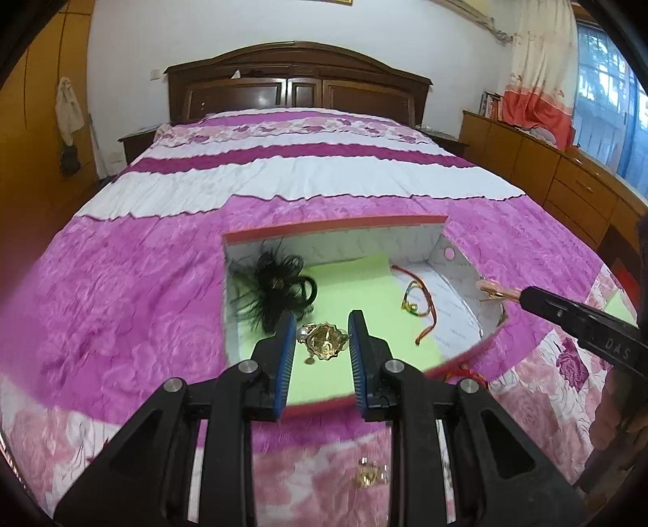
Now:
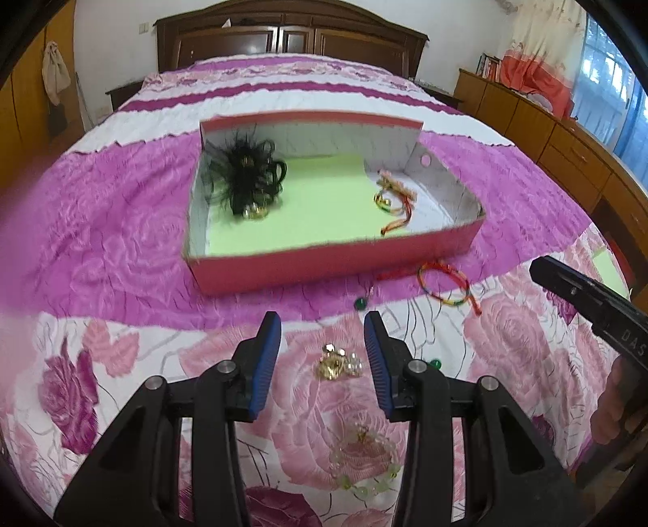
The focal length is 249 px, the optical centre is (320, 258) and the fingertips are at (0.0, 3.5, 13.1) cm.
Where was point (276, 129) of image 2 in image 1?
[302, 239]
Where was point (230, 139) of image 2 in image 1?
[255, 252]
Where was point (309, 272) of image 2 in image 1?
[346, 402]
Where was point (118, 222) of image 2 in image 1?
[145, 329]
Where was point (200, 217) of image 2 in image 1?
[230, 333]
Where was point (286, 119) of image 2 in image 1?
[313, 229]
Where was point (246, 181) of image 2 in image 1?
[276, 301]
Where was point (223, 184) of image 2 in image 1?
[251, 299]
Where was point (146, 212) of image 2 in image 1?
[173, 320]
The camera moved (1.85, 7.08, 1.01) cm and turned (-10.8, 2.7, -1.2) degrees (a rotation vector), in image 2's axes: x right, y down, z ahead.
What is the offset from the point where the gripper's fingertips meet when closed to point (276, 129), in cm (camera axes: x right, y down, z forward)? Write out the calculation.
Match in image 1: (302, 239)
Lens distortion: too large to triangulate
Estimated depth ≈ 24.1 cm
Right of the camera ≈ -4.7 cm
Down from the camera ≈ -14.0 cm
From the fingertips = (right, down, depth) - fingertips = (-4.7, -14.0, 24.1) - (0.0, 3.5, 13.1) = (-4.7, -17.5, 11.0) cm
Between the fingers? no
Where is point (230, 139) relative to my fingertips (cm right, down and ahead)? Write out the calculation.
Match in image 1: (255, 252)
Lens distortion: too large to triangulate
Estimated depth ≈ 23.0 cm
Right of the camera ≈ -9.5 cm
Down from the camera ≈ -12.6 cm
From the fingertips = (right, down, depth) - fingertips = (-9.5, -12.6, 23.0) - (0.0, 3.5, 13.1) = (-9.5, -16.1, 9.9) cm
Between the fingers? no
